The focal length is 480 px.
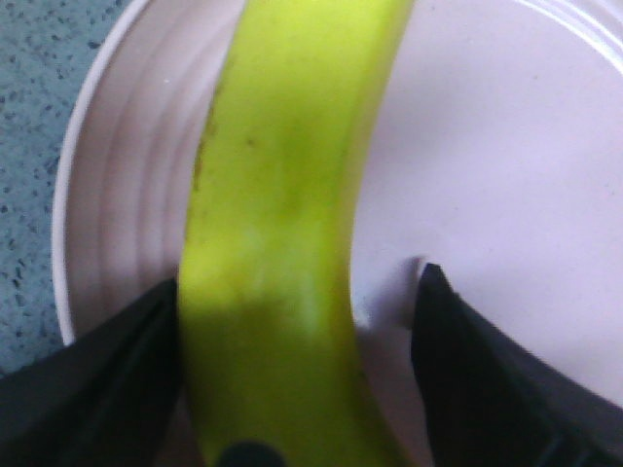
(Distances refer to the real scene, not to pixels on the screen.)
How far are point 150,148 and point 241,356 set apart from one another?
6.3 cm

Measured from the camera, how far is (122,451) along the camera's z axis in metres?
0.09

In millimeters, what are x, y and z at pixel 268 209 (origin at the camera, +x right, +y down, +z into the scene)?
(-9, 0, 95)

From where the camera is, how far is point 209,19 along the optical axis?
12.8 cm

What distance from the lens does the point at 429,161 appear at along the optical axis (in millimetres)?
143

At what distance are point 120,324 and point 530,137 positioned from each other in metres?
0.12

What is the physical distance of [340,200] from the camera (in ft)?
0.33

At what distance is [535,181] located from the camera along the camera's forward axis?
143 mm

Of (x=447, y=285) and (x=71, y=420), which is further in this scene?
(x=447, y=285)

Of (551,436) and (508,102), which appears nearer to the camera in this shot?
(551,436)

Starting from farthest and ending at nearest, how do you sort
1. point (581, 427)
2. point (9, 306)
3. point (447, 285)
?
point (9, 306)
point (447, 285)
point (581, 427)

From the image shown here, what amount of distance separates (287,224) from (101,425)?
0.05 m

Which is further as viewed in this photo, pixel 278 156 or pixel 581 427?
pixel 278 156

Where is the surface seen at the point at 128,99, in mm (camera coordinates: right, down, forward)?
(-46, -28, 121)

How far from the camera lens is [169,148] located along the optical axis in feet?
0.43

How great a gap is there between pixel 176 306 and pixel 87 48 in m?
0.09

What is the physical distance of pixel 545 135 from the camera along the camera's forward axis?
0.14 m

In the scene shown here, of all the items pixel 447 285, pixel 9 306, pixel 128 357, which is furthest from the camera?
pixel 9 306

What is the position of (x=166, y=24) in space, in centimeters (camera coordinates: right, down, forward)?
(-3.7, -4.7, 12.2)

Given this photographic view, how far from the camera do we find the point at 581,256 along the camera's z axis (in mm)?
141

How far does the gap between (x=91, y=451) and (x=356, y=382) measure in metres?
0.05

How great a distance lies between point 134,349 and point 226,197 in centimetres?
3.3

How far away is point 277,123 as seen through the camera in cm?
9.6
